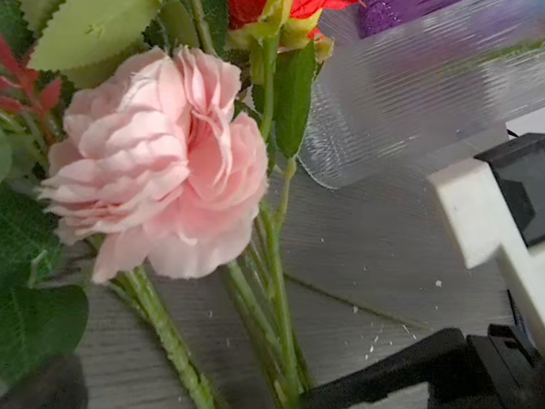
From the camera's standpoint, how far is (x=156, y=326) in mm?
201

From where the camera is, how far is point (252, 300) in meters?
0.254

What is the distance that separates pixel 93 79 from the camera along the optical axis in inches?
6.32

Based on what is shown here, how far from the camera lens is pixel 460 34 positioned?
24.6cm

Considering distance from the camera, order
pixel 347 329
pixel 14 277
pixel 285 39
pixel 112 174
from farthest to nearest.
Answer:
pixel 347 329 > pixel 285 39 > pixel 14 277 > pixel 112 174

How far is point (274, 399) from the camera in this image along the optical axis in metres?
0.254

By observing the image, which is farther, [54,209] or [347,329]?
[347,329]

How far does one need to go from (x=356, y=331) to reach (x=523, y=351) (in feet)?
0.443

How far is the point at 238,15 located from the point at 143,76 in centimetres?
7.0

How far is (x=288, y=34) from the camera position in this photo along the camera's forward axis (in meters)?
0.189

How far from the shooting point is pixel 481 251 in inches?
6.38

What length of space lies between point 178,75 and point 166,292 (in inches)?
4.20

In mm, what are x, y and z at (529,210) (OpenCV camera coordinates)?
(87, 1, 157)

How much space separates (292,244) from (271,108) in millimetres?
116

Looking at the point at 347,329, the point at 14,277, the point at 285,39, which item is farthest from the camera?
the point at 347,329

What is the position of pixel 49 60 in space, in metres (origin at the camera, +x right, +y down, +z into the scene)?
(-0.067, -0.041, 0.142)

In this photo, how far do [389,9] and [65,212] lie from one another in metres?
0.351

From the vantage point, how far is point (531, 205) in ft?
0.515

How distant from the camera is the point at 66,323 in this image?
5.99 inches

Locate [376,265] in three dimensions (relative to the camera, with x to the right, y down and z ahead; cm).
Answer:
(7.9, 4.0, 36.3)

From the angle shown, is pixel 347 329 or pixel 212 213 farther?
pixel 347 329

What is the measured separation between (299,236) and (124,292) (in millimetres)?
126

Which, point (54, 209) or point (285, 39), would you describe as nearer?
point (54, 209)
